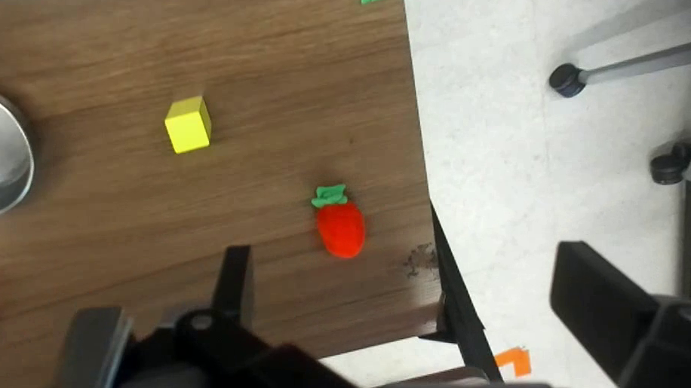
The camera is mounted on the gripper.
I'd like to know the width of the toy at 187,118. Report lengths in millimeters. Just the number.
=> 36
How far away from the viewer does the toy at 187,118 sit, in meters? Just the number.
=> 0.460
